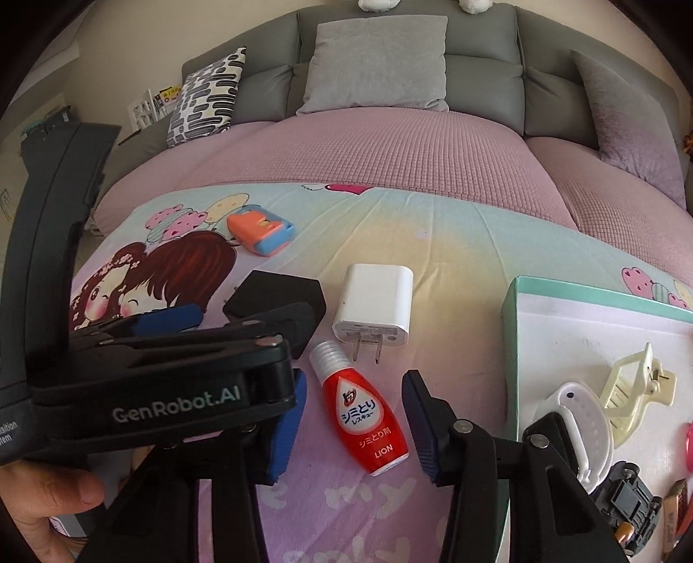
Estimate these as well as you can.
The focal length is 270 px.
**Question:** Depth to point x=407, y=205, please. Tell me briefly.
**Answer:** 23.7 centimeters, roughly.

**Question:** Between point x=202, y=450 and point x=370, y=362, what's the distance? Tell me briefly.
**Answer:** Roughly 10.1 centimeters in a straight line.

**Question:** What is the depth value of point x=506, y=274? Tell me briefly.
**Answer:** Looks like 17.0 centimeters.

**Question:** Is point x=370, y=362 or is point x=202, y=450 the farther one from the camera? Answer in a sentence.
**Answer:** Point x=370, y=362 lies farther out.

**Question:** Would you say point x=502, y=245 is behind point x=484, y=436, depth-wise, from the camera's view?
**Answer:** yes

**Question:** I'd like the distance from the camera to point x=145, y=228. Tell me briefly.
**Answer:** Looks like 29.1 centimeters.

